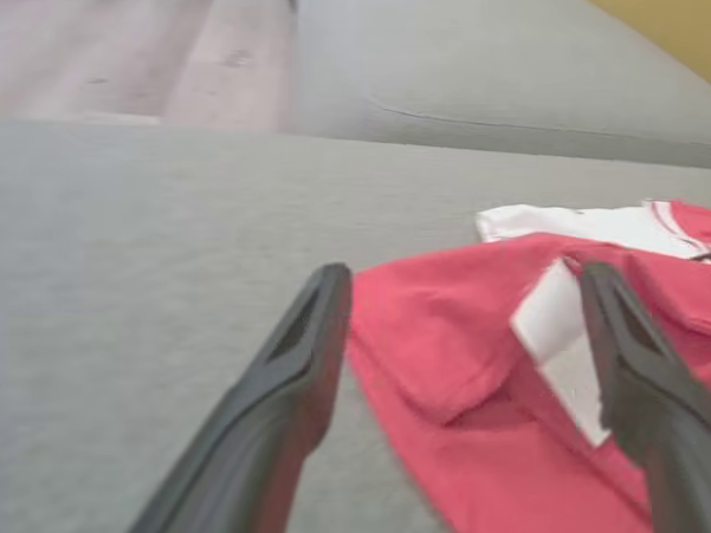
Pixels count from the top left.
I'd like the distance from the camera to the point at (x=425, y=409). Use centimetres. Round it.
20 centimetres.
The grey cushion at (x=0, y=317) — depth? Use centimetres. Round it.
23 centimetres.
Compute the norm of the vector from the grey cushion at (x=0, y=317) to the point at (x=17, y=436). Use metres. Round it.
0.06 metres.
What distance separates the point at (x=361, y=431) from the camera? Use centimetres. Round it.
20 centimetres.
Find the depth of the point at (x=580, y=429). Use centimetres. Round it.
19 centimetres.
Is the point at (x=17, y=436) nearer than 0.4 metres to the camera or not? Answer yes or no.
Yes.
